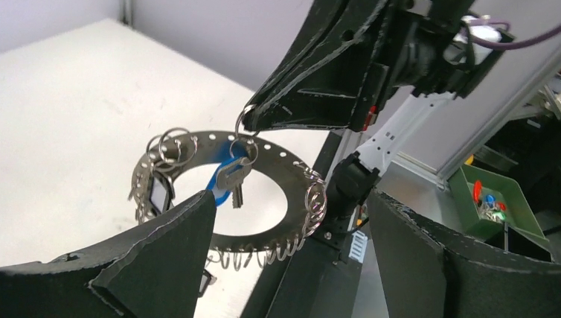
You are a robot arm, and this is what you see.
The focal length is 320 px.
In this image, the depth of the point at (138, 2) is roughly 91.4 centimetres.
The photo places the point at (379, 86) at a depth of 21.1 centimetres.
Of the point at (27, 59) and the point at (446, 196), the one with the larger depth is the point at (446, 196).
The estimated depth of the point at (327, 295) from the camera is 54.4 centimetres.
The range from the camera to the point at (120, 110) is 68.8 centimetres.
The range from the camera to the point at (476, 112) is 74.4 centimetres.
